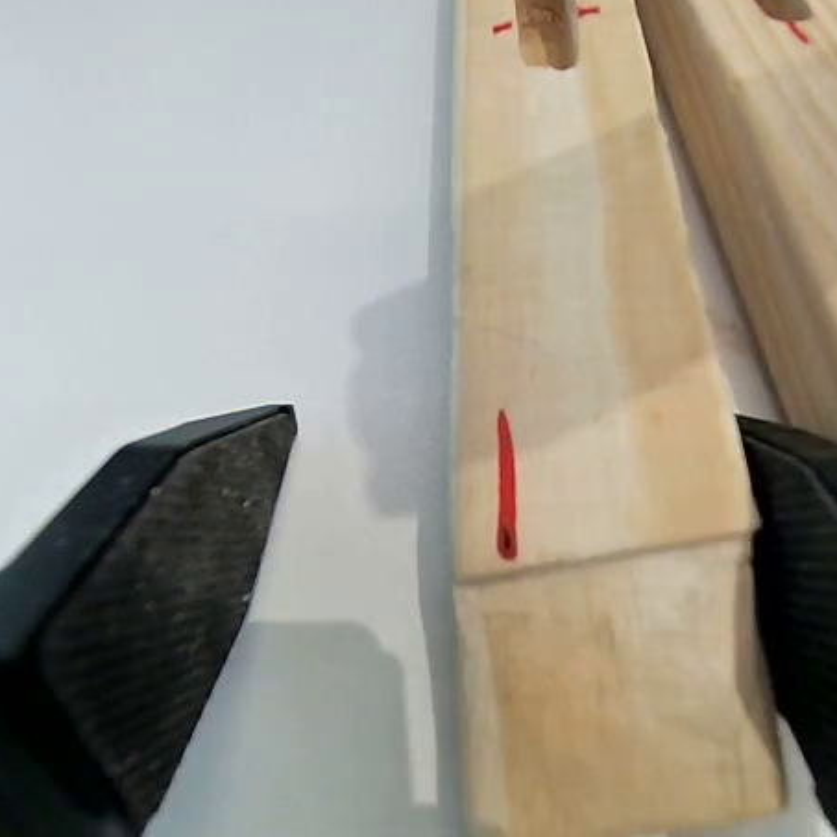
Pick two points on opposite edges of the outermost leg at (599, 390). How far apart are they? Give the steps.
Real size: about 3.8 cm
Opposite edges: (455, 399), (725, 384)
Apparent size = sqrt((725 - 455)^2 + (399 - 384)^2) = 270 px
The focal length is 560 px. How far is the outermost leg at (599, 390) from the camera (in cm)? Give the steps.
Distance from the camera = focal length * real size / apparent size = 560 * 3.8 / 270 = 7.9 cm
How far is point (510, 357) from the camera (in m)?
0.083
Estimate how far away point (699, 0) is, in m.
0.123
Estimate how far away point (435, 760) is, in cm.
7.8
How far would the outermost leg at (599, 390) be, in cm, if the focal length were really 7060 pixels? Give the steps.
Distance from the camera = focal length * real size / apparent size = 7060 * 3.8 / 270 = 99.4 cm
